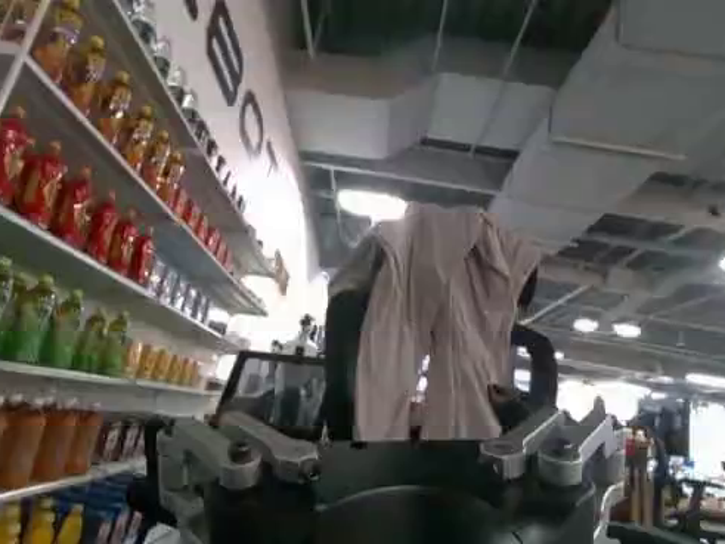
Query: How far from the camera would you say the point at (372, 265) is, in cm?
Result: 86.3 cm.
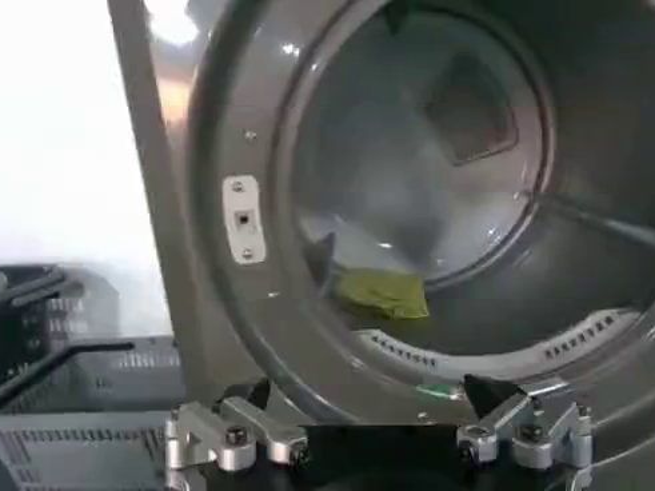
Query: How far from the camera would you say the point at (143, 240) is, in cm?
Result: 10.0 cm.
